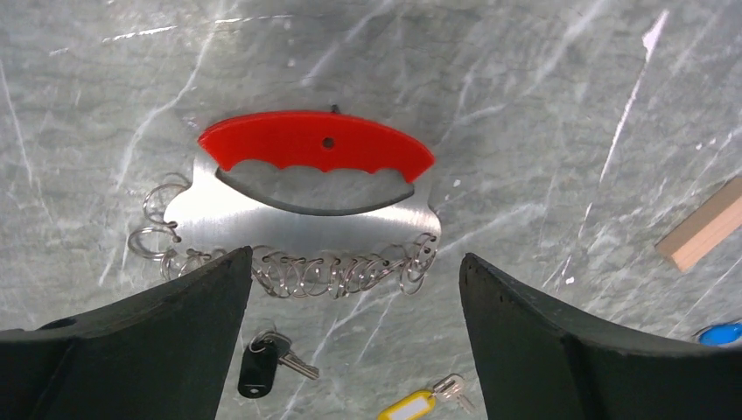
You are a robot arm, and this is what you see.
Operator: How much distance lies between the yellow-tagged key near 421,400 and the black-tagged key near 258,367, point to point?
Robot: About 12.7 cm.
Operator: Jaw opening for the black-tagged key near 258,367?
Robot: Just about 2.2 cm.
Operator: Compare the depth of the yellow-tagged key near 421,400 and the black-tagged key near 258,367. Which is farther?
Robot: The yellow-tagged key is more distant.
